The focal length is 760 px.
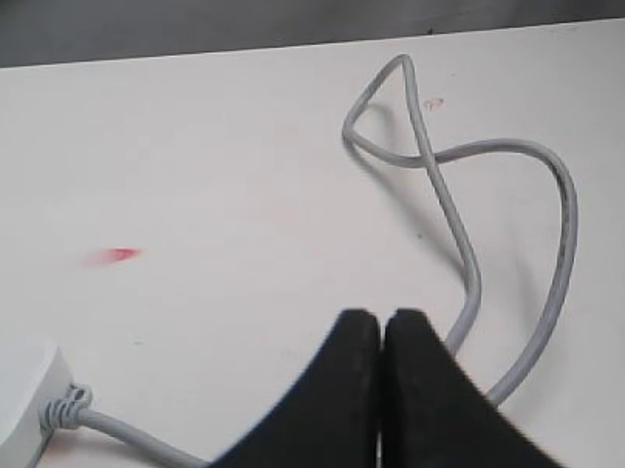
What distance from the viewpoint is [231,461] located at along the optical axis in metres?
0.074

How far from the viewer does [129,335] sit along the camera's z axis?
40.0cm

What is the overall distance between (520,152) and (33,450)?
1.057 feet

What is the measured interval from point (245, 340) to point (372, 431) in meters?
0.300

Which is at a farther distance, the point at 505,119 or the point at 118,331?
the point at 505,119

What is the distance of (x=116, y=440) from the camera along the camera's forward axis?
351mm

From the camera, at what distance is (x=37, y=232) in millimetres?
482

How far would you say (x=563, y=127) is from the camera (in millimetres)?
509

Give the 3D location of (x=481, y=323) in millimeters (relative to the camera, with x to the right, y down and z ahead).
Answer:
(84, 45, 376)

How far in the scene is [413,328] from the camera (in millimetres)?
109

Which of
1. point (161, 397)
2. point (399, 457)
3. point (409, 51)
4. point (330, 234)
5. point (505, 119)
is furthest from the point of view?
point (409, 51)

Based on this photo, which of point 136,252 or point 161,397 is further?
point 136,252

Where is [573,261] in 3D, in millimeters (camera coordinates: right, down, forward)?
(139, 15, 400)

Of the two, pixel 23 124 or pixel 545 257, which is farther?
pixel 23 124

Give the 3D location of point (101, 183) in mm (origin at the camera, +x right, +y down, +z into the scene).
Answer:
(-140, -34, 520)

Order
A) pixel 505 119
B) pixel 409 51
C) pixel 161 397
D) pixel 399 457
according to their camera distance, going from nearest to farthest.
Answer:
pixel 399 457 < pixel 161 397 < pixel 505 119 < pixel 409 51

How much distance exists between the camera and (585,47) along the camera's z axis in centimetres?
59.9

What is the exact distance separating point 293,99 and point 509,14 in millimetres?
460

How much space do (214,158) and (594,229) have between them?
25.6cm

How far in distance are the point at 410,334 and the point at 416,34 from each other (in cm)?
88.9

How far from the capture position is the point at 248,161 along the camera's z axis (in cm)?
52.0

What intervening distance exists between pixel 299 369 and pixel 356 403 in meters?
0.283

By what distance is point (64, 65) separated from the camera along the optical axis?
2.228ft
